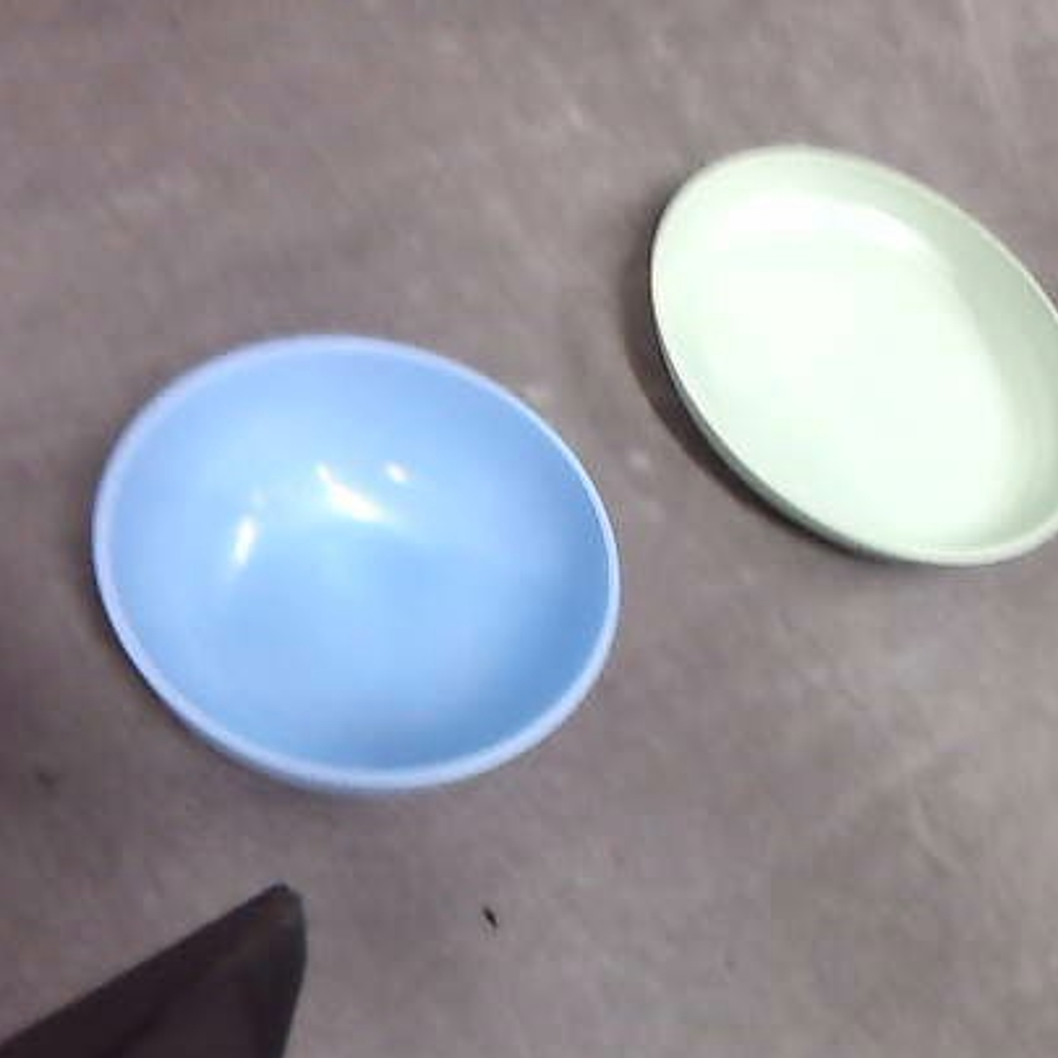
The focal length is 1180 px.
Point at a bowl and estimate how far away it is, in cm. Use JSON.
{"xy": [359, 555], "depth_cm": 36.8}
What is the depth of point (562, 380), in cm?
44.3
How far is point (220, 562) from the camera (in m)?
0.345
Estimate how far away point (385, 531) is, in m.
0.374
